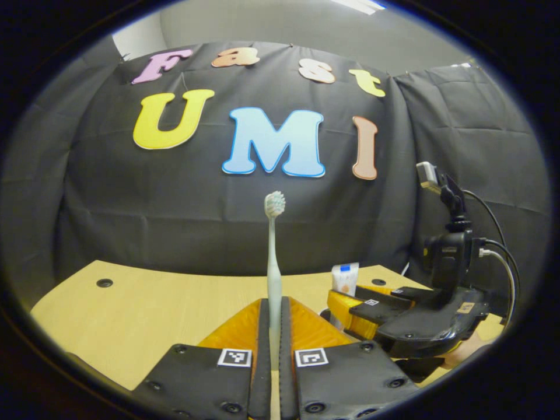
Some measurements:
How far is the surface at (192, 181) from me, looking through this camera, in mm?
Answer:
approximately 643 mm
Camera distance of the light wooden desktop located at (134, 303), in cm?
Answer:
approximately 33 cm
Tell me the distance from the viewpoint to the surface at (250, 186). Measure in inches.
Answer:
approximately 28 in
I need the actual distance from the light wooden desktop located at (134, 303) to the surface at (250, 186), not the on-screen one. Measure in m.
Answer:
approximately 0.61 m
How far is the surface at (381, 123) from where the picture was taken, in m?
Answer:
approximately 0.85 m
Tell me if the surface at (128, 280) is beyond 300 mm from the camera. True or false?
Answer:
true
